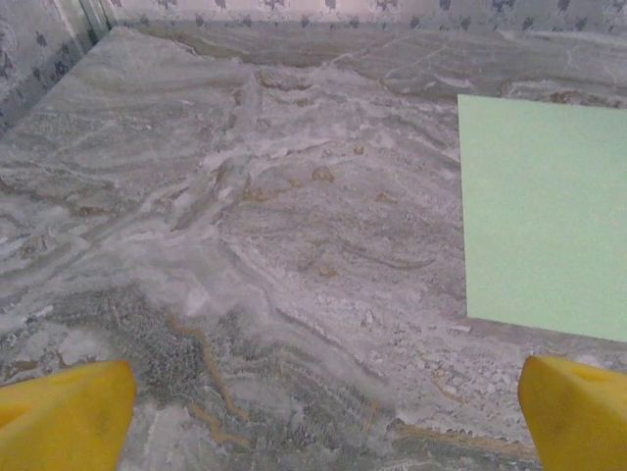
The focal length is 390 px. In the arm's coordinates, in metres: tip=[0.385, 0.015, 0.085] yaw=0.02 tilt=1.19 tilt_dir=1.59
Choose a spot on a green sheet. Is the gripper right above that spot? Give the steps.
Green sheet: at (545, 164)
Where the gripper would land: (324, 453)
Gap right in the image ≈ 0.143 m
Gap up in the image ≈ 0.163 m
Image right, in the arm's axes = (cos(yaw), sin(yaw)) = (cos(0.02), sin(0.02)) = (1.000, 0.020)
Image up, in the arm's axes = (-sin(yaw), cos(yaw)) = (-0.020, 1.000)
Move = gap right × image right + gap up × image up = 0.143 × (1.000, 0.020) + 0.163 × (-0.020, 1.000) = (0.140, 0.166) m
Goal = tip + move = (0.385, 0.015) + (0.140, 0.166) = (0.525, 0.181) m
Distance to move = √(0.140² + 0.166²) = 0.217 m
Lined up (within 0.02 m)? 0.217 ≥ 0.02, so no
